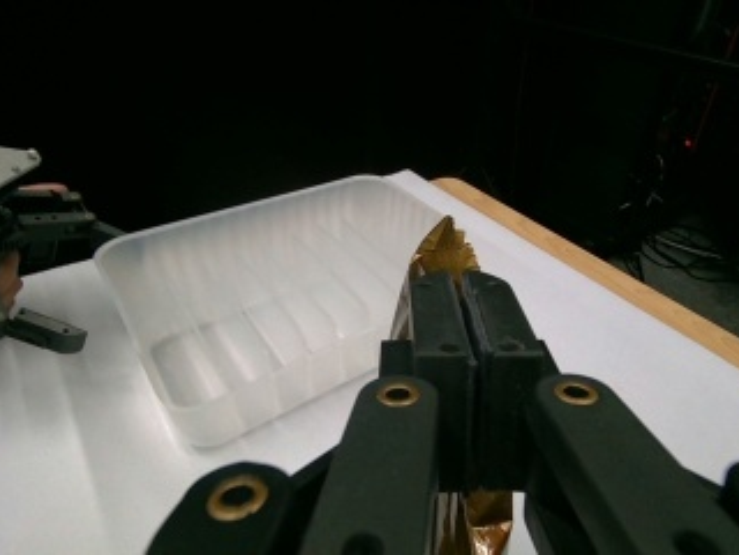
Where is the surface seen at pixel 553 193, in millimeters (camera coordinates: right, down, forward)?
(648, -297, 1717)

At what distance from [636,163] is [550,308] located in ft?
4.393

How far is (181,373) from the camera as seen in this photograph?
386 mm

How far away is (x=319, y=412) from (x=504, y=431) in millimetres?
289

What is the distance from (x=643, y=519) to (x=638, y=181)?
1.860 meters

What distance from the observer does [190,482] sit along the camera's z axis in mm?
316

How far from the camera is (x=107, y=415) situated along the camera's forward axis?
0.357 m

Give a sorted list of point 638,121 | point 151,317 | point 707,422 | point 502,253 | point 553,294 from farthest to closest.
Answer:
point 638,121
point 502,253
point 553,294
point 151,317
point 707,422

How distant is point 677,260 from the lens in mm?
1725

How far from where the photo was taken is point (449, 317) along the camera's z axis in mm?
89

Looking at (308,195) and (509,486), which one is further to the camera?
(308,195)

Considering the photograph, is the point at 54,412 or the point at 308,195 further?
the point at 308,195

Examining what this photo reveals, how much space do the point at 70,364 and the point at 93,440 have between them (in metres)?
0.081

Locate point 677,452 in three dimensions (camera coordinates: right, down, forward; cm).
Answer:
(20.9, 11.8, 32.2)

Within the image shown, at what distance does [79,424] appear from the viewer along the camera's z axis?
35.2 cm

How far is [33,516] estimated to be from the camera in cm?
30.0

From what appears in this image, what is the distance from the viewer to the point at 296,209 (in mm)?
433
